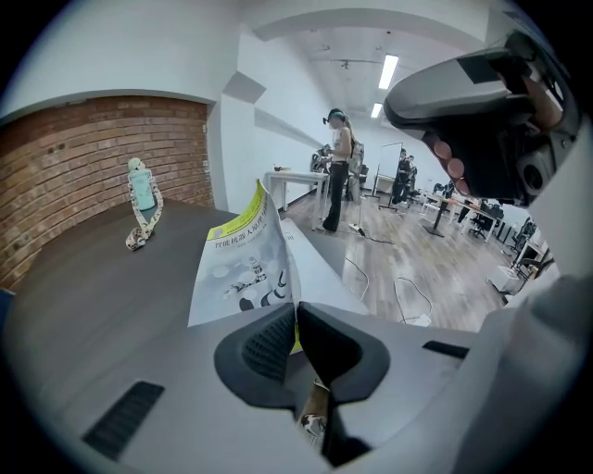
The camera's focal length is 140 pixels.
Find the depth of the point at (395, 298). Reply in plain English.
That's 1.10m.
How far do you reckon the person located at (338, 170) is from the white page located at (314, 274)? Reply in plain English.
Just about 1.89m.
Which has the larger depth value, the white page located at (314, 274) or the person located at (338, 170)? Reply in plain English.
The person.
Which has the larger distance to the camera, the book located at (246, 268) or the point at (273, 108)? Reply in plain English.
That would be the point at (273, 108).
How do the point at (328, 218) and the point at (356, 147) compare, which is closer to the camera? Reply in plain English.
Closer: the point at (356, 147)
